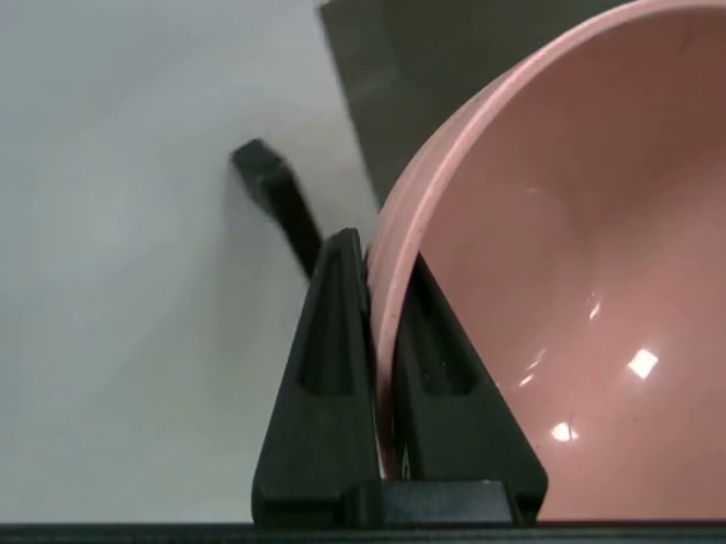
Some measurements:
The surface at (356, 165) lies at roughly 7.9 inches from the camera.
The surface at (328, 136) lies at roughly 7.4 inches from the camera.
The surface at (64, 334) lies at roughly 6.3 inches from the camera.
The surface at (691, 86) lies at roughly 5.4 inches from the camera.
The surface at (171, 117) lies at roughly 5.9 inches from the camera.
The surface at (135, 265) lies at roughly 6.4 inches from the camera.
